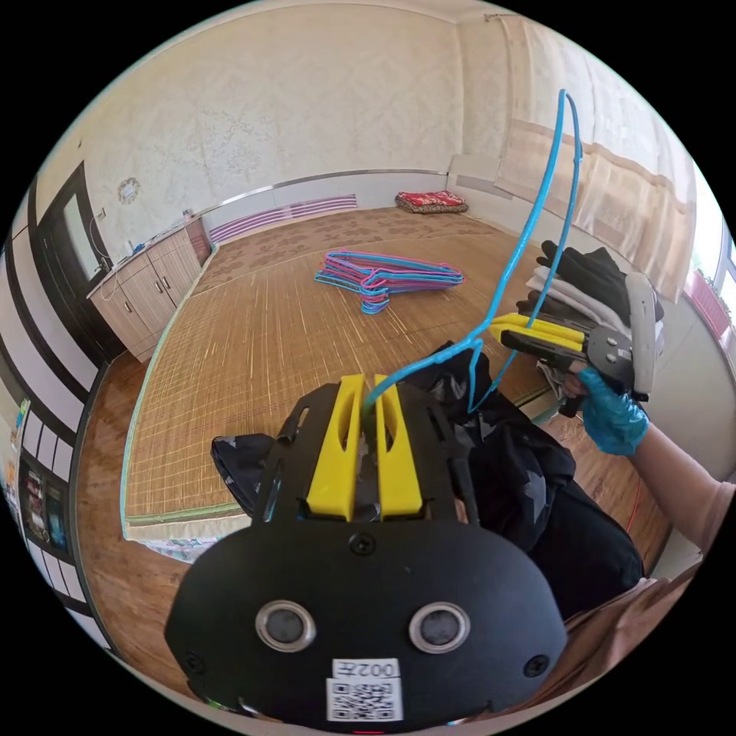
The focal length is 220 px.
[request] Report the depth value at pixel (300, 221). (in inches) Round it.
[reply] 75 inches
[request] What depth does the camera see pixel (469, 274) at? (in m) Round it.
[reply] 0.96 metres
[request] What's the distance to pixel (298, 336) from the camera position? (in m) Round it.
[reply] 0.70 metres
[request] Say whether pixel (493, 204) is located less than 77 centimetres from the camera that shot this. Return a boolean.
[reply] False
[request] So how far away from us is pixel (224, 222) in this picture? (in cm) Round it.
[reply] 162 centimetres
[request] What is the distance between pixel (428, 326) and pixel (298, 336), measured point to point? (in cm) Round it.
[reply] 44 centimetres
